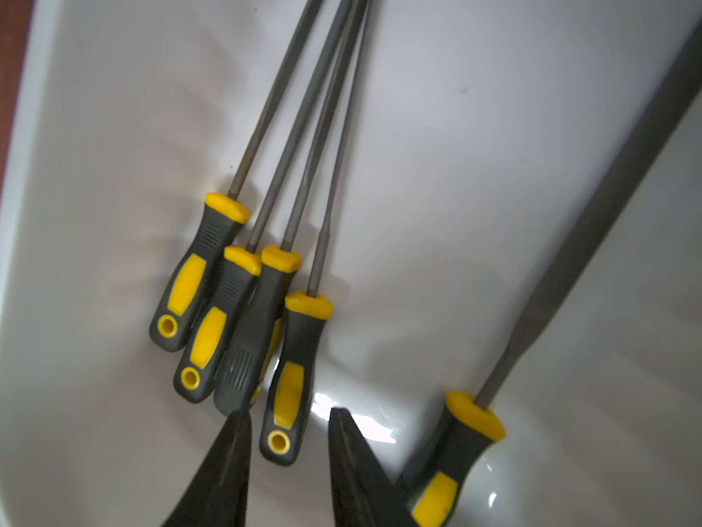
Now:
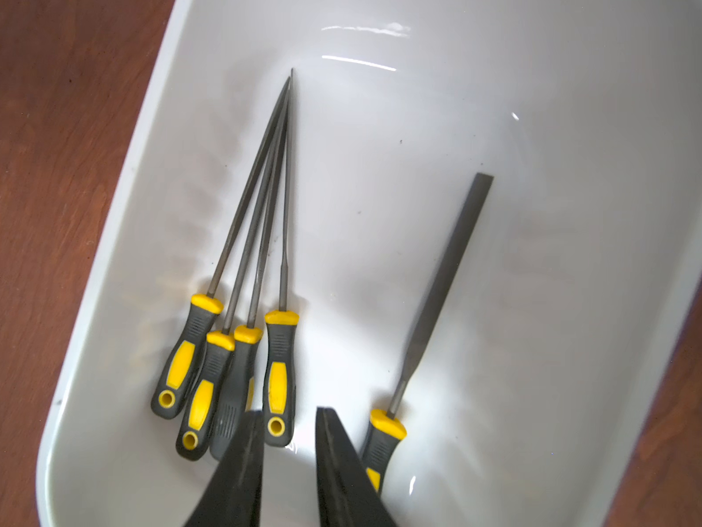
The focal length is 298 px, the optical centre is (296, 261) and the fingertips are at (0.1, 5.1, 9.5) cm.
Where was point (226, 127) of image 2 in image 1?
out of view
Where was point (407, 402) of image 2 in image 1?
[510, 389]
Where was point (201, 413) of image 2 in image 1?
[208, 348]
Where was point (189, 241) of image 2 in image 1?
[203, 126]
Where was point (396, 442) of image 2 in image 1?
[486, 444]
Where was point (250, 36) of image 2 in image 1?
out of view
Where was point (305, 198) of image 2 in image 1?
[381, 68]
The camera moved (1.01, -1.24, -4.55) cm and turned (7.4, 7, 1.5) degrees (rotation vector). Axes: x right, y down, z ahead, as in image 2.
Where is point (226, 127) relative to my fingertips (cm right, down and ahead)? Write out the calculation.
Match in image 1: out of view, so can't triangulate
Estimated depth ≈ 14.6 cm
Right of the camera ≈ -3.4 cm
Down from the camera ≈ -6.1 cm
From the fingertips = (right, down, depth) - fingertips = (-3.4, -6.1, 14.6) - (0.1, 5.1, 9.5) = (-3.5, -11.2, 5.1) cm
Is that point where the fingertips would close? no
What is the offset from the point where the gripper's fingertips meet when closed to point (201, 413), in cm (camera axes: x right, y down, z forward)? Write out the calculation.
Match in image 1: (208, 348)
Lens distortion: small, but non-square pixels can throw off triangulation
Estimated depth ≈ 15.1 cm
Right of the camera ≈ -4.8 cm
Down from the camera ≈ 7.2 cm
From the fingertips = (right, down, depth) - fingertips = (-4.8, 7.2, 15.1) - (0.1, 5.1, 9.5) = (-4.9, 2.1, 5.6) cm
Is that point where the fingertips would close? no
